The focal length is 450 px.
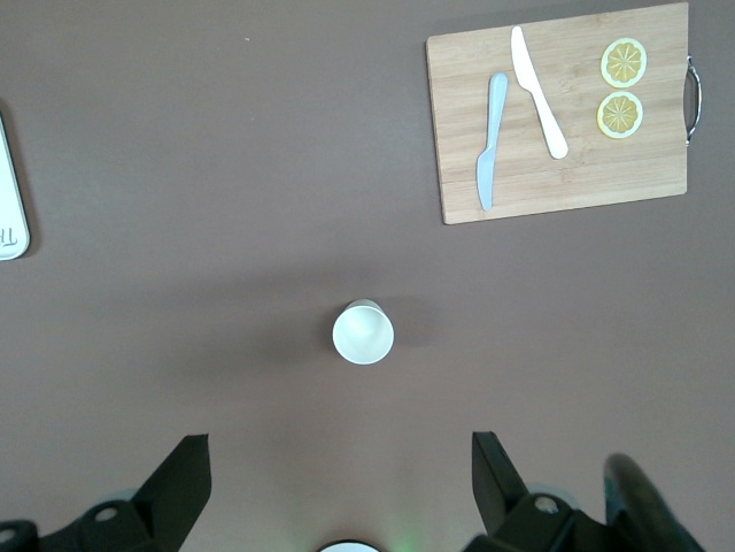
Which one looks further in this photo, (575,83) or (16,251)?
(16,251)

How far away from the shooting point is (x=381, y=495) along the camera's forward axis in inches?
27.22

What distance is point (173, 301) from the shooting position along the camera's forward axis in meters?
0.634

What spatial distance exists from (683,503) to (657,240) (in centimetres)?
42.5

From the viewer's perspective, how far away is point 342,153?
23.50 inches

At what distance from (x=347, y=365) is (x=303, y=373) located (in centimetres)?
6.5

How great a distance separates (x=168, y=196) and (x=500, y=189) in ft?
1.479

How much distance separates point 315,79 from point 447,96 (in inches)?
6.84

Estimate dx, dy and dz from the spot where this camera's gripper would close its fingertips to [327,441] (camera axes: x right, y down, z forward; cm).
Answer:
(-5.4, 18.8, 51.0)

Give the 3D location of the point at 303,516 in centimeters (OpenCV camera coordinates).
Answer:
(-10.5, 37.7, 69.7)

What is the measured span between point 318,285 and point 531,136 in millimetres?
350

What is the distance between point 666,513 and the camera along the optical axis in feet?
0.350

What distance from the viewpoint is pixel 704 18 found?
56.8 centimetres

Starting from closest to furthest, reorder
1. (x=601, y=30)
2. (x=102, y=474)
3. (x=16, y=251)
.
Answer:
(x=601, y=30) → (x=16, y=251) → (x=102, y=474)

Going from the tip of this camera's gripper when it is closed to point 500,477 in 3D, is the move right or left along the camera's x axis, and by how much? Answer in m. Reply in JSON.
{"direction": "right", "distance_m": 0.045}

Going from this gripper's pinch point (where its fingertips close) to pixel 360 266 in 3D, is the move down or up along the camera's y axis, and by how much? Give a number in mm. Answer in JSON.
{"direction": "up", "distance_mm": 76}

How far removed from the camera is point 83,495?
0.689 m

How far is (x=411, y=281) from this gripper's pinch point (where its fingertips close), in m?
0.474

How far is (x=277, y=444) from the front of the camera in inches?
26.55

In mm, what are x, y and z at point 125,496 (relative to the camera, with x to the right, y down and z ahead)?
(-384, 342, 690)

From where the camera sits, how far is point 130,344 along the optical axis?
0.645 metres

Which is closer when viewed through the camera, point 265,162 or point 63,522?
point 265,162

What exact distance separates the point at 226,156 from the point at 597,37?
508 mm

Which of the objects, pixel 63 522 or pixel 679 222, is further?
pixel 63 522

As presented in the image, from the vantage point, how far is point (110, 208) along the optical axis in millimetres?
609

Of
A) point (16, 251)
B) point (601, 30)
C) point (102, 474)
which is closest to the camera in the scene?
point (601, 30)

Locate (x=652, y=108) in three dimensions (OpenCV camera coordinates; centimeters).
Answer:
(37.4, -22.4, 58.2)
